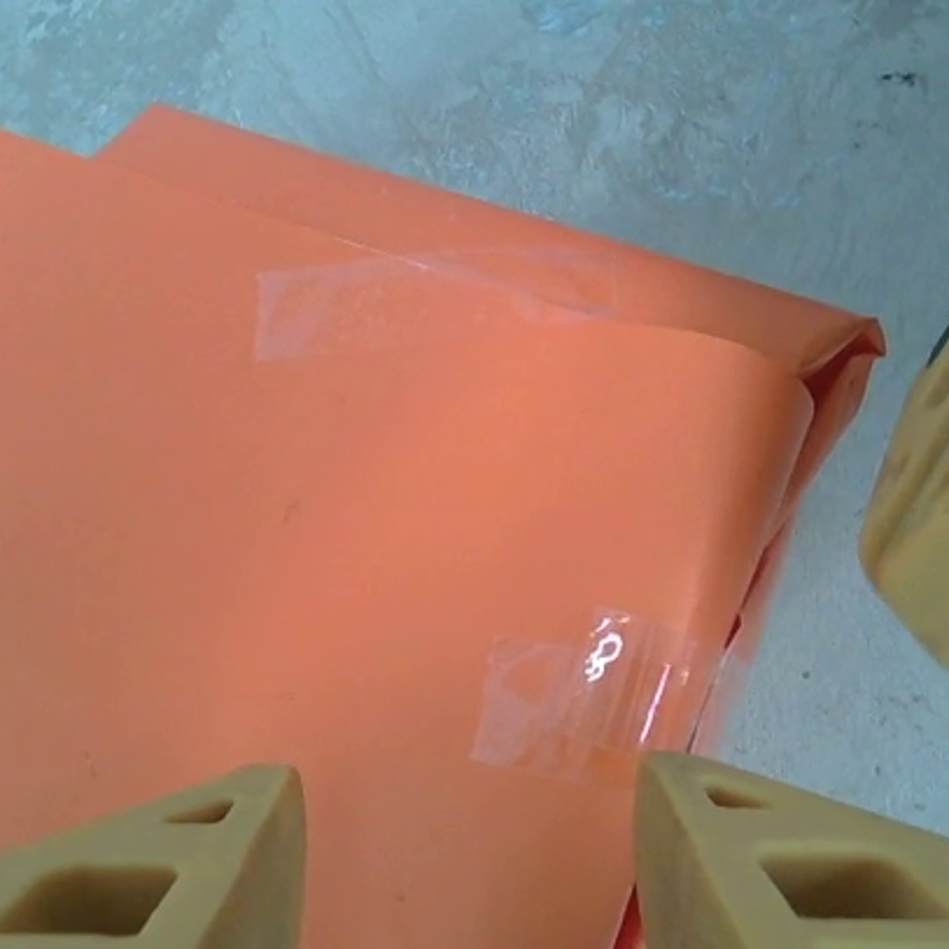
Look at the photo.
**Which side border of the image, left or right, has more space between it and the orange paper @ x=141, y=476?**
right

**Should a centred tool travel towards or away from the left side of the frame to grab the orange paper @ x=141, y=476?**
towards

